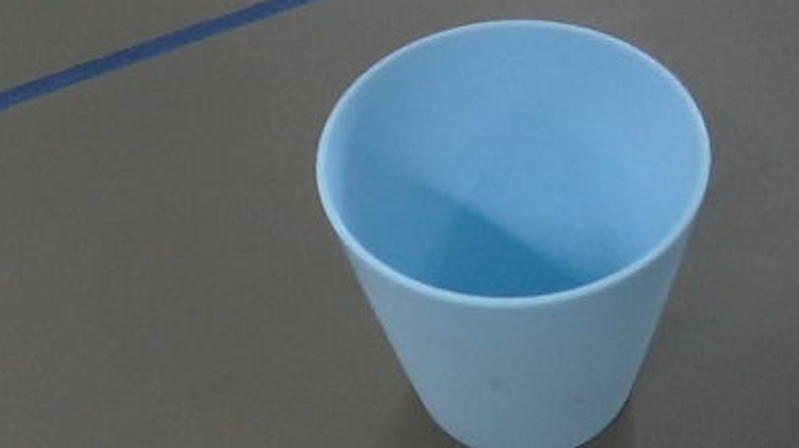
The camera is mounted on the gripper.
1. Width across the cup, please.
1. 4.2cm
2. 7.7cm
2.
2. Range to the cup?
1. 22.9cm
2. 13.5cm
1.
